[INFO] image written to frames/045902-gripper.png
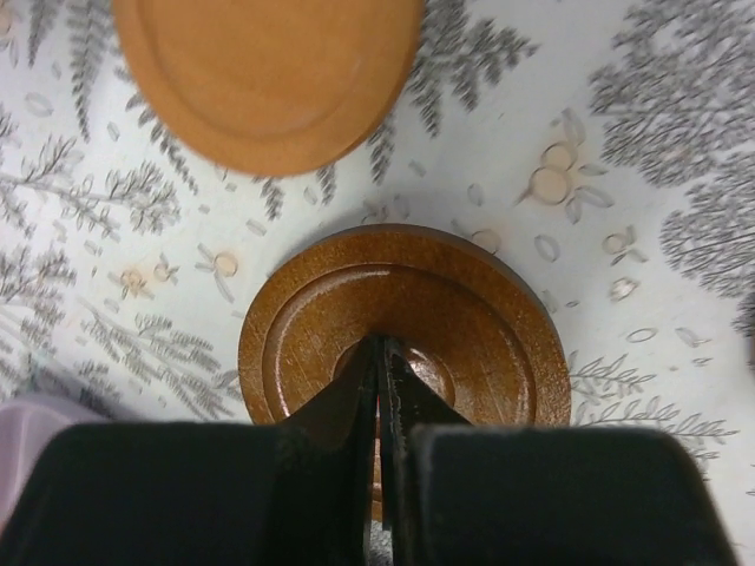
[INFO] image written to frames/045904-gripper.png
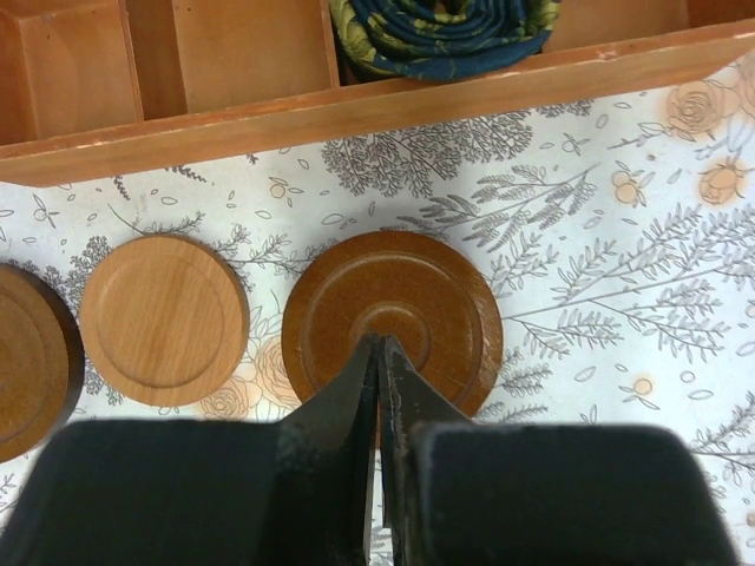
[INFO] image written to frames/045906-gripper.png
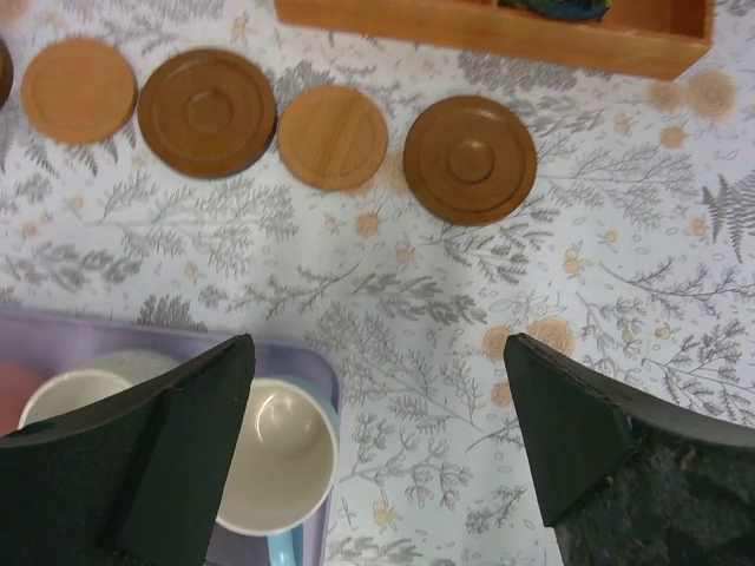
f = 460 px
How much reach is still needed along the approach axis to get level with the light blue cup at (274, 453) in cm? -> Estimated 4.4 cm.
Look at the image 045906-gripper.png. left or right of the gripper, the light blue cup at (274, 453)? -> For the light blue cup at (274, 453), it's left.
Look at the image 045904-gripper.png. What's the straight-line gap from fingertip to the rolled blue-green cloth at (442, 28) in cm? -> Looks like 13.5 cm.
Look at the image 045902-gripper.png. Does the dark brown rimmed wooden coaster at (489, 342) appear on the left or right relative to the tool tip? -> For the dark brown rimmed wooden coaster at (489, 342), it's right.
